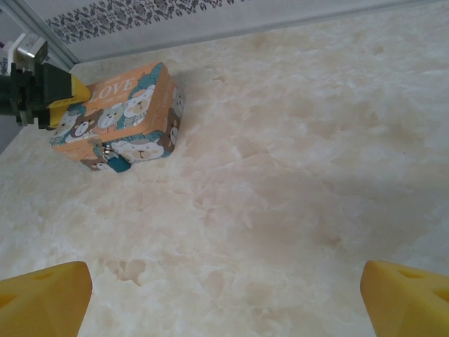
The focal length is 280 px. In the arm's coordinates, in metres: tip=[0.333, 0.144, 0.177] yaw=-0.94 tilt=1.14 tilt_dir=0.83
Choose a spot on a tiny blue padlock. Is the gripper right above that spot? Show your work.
Tiny blue padlock: at (118, 163)
Where the gripper would land: (307, 334)
Gap right in the image ≈ -0.225 m
Gap up in the image ≈ 0.225 m
Image right, in the arm's axes = (cos(yaw), sin(yaw)) = (cos(-0.94), sin(-0.94)) = (0.590, -0.808)
Image up, in the arm's axes = (-sin(yaw), cos(yaw)) = (0.808, 0.590)
Move = gap right * image right + gap up * image up = -0.225 * (0.590, -0.808) + 0.225 * (0.808, 0.590) = (0.049, 0.315) m
Target = tip + move = (0.333, 0.144) + (0.049, 0.315) = (0.382, 0.459) m
Distance to move = sqrt(0.049^2 + 0.315^2) = 0.319 m
Lined up (within 0.02 m)? 0.319 >= 0.02, so no
